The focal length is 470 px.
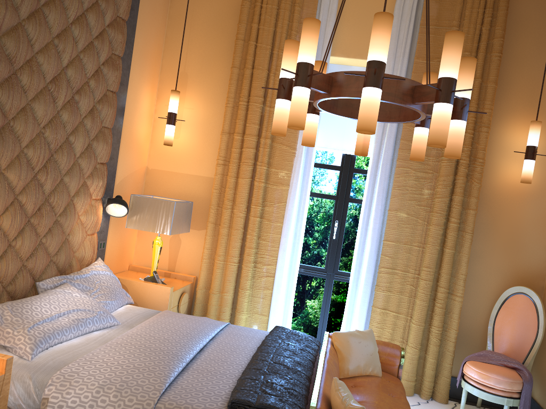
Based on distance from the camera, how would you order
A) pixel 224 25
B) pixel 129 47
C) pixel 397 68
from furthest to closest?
pixel 224 25, pixel 397 68, pixel 129 47

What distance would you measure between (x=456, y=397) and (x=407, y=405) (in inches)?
61.1

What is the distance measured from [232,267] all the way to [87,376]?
216cm

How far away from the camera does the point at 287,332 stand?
355 cm

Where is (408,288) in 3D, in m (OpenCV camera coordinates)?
(1.23, 0.68, 4.30)

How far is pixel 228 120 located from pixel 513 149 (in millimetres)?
2615

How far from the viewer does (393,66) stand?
4321 mm

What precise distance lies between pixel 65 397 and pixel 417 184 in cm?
325

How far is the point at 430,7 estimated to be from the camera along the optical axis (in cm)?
421

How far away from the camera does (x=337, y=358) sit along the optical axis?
3326mm

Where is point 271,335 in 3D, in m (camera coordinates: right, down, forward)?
(-0.01, 0.88, 3.43)

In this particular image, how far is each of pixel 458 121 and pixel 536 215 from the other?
7.48 ft

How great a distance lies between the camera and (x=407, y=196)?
4.27m

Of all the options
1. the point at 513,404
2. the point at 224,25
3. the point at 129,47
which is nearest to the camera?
the point at 513,404

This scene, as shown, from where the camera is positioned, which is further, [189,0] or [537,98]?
[189,0]

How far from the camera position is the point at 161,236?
15.8 feet

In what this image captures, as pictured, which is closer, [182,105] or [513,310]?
[513,310]

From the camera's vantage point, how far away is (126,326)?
3.36 m

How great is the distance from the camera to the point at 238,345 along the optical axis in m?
3.21

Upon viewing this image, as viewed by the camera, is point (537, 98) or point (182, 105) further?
point (182, 105)

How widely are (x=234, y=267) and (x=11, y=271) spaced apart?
78.3 inches

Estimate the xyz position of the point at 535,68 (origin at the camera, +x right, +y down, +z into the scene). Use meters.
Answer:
(2.34, -1.31, 4.22)

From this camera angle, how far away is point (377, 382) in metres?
3.33
